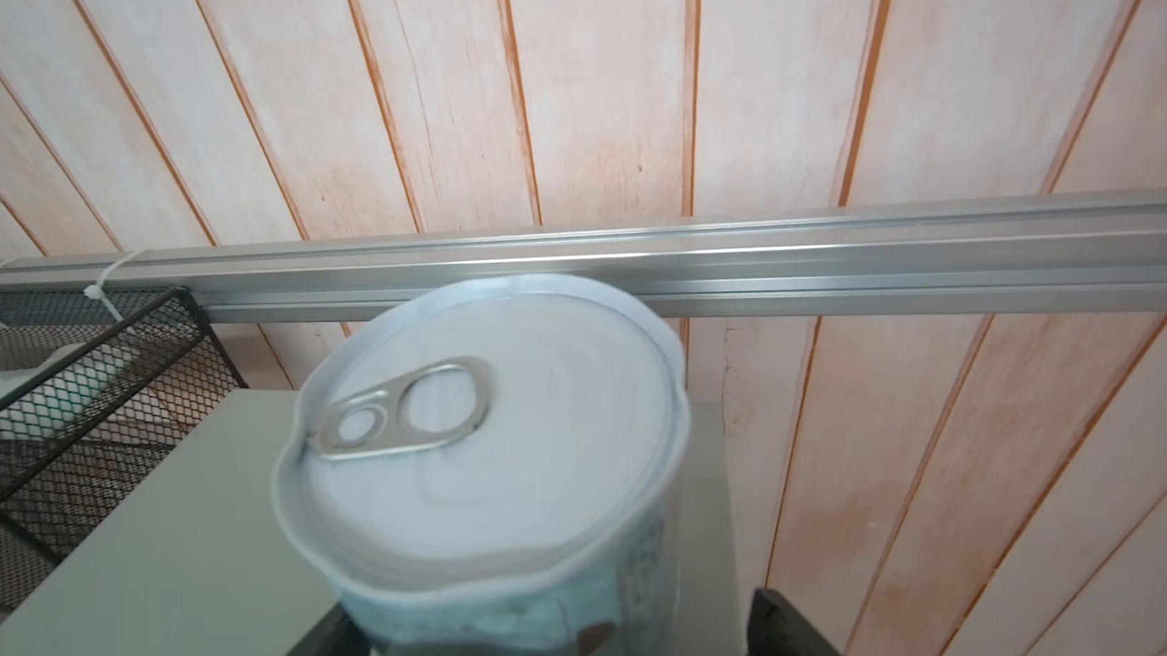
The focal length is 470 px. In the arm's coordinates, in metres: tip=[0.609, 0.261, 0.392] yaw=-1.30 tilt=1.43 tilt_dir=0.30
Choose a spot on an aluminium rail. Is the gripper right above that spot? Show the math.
Aluminium rail: at (1081, 243)
Going straight down, the gripper lands at: (547, 620)
Gap right in the picture ~ 0.186 m
Gap up in the picture ~ 0.101 m
Picture right, in the arm's axes = (cos(yaw), sin(yaw)) = (cos(-1.30), sin(-1.30)) = (0.267, -0.964)
Picture up, in the arm's axes = (-sin(yaw), cos(yaw)) = (0.964, 0.267)
Move = gap right * picture right + gap up * picture up = 0.186 * (0.267, -0.964) + 0.101 * (0.964, 0.267) = (0.147, -0.152) m
Goal = tip + move = (0.609, 0.261) + (0.147, -0.152) = (0.756, 0.109) m
Length of the move = sqrt(0.147**2 + (-0.152)**2) = 0.211 m
Lined up (within 0.02 m)? 0.211 >= 0.02, so no
